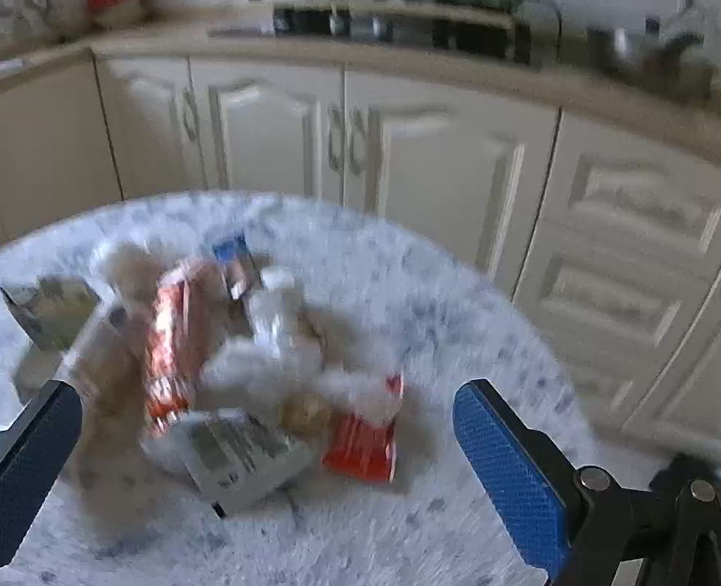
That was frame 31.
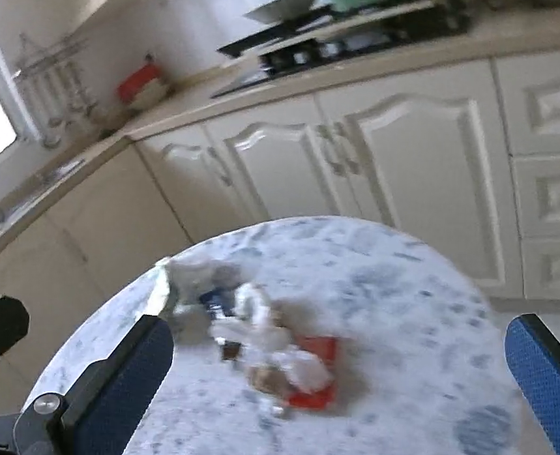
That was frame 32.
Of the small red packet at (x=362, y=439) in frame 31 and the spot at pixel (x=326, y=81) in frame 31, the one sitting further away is the spot at pixel (x=326, y=81) in frame 31.
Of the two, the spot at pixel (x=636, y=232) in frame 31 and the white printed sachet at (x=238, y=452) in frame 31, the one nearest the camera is the white printed sachet at (x=238, y=452) in frame 31.
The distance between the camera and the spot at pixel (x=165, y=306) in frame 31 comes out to 26.4 centimeters.
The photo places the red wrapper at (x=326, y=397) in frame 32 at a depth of 27.8 centimeters.
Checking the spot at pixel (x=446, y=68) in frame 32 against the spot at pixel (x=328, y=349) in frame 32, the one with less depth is the spot at pixel (x=328, y=349) in frame 32.
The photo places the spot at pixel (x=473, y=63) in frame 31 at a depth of 65.8 centimeters.
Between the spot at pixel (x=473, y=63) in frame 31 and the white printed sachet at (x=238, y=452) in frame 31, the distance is 68.5 centimeters.
